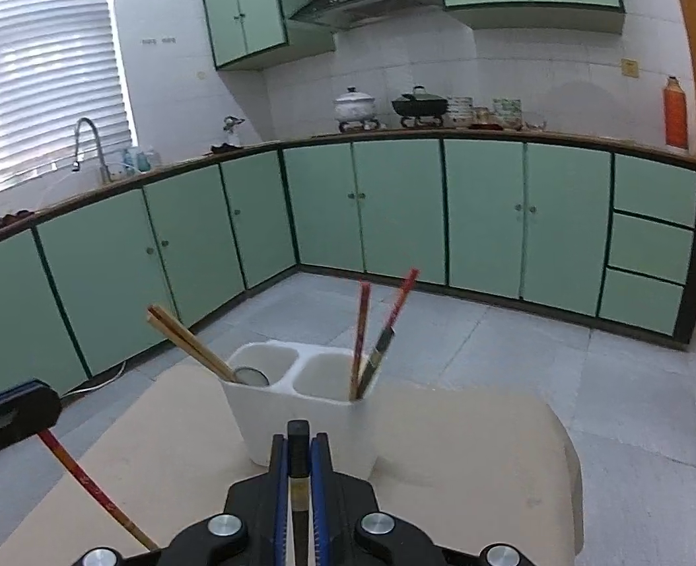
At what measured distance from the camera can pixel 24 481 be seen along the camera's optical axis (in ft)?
2.936

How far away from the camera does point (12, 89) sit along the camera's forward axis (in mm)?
1283

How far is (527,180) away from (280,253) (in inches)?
53.51

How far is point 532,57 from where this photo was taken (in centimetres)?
165.8

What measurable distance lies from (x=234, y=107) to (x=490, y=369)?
2193mm

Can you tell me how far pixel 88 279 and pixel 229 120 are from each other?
1393mm

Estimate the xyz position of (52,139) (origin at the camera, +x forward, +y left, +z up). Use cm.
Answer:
(152.1, 140.3, 77.6)

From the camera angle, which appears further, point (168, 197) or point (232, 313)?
point (232, 313)

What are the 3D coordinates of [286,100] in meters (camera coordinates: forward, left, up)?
(2.601, 0.389, 1.284)

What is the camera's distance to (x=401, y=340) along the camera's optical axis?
1565 millimetres

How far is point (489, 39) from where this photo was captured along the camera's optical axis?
1741 millimetres

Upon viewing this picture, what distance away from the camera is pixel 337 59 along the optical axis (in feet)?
7.447

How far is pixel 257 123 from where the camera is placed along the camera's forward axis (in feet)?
8.555

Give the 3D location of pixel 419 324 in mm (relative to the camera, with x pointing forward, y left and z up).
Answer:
(1675, -300, -168)

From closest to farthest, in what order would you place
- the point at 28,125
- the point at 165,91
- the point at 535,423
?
the point at 535,423 < the point at 28,125 < the point at 165,91

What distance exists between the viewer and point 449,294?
188.9 centimetres

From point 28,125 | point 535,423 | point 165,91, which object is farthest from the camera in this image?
point 165,91

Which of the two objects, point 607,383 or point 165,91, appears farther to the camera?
point 165,91

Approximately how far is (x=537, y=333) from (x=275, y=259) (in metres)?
1.388

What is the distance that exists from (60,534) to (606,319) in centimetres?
182.0

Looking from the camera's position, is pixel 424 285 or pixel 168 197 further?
pixel 424 285

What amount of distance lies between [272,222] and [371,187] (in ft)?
1.923

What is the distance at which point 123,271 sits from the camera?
144.8 cm
